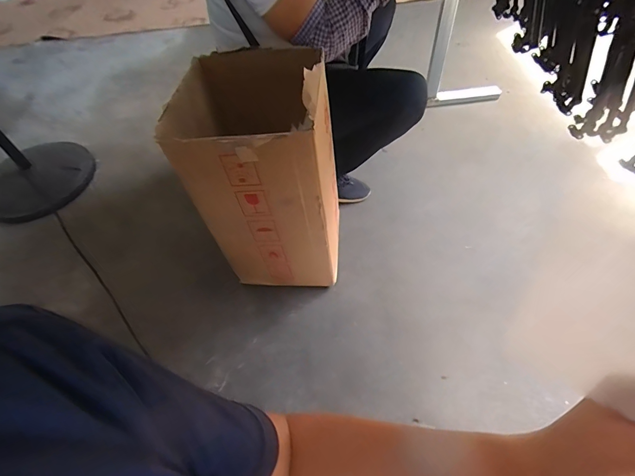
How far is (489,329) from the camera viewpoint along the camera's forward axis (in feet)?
2.851

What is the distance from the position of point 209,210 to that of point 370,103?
20.13 inches

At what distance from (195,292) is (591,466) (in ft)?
3.173

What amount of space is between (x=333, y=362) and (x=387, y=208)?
1.756ft

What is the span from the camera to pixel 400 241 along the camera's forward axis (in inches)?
43.45

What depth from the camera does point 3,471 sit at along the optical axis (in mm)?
135

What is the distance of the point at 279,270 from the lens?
96.1cm

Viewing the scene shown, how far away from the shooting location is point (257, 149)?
1.996ft

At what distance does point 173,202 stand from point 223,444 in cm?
118.7

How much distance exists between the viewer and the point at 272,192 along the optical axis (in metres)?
0.711

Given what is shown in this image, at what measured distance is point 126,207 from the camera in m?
1.265

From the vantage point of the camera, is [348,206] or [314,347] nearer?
[314,347]

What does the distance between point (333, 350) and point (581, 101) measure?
715 millimetres

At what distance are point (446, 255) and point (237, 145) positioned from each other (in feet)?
2.307

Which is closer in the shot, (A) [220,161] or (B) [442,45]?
(A) [220,161]

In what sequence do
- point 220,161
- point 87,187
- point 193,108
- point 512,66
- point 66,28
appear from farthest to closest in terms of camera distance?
point 66,28 → point 512,66 → point 87,187 → point 193,108 → point 220,161

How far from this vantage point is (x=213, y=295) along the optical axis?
40.33 inches

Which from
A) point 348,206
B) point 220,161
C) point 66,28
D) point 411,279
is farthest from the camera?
point 66,28

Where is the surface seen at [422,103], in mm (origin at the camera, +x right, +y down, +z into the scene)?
(273, -349, 927)

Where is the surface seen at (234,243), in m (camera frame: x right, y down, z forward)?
(-0.215, 0.014, 0.926)

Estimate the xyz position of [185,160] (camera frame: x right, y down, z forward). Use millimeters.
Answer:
(-242, -142, 655)

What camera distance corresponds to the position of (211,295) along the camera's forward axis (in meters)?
1.025

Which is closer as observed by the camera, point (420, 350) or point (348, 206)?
point (420, 350)
